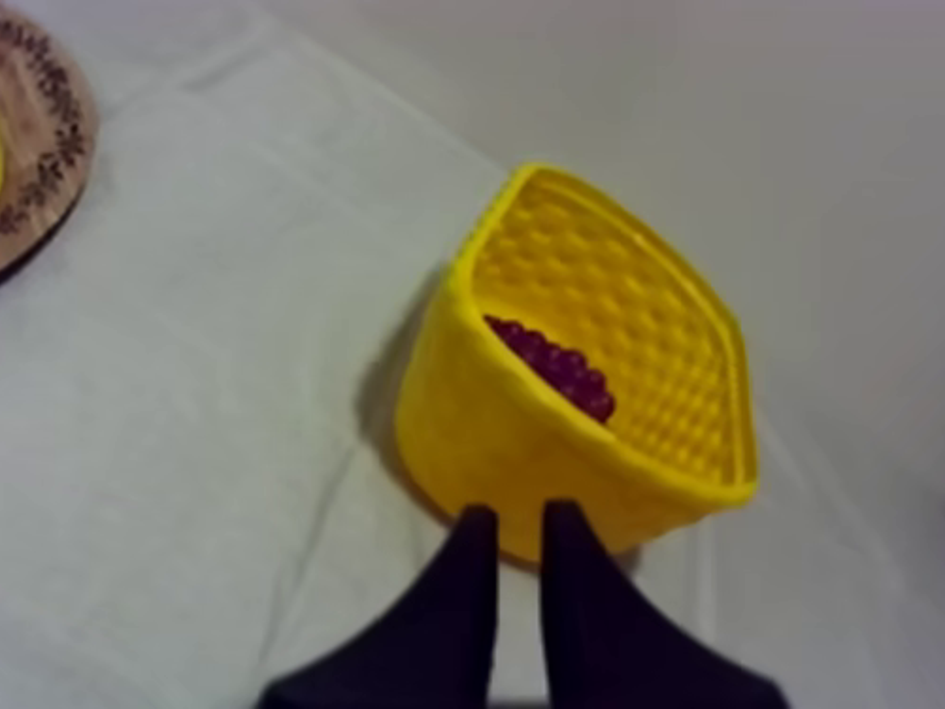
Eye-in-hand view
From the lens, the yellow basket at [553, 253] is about 47.6cm away.
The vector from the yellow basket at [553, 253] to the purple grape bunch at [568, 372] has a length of 10.0cm.
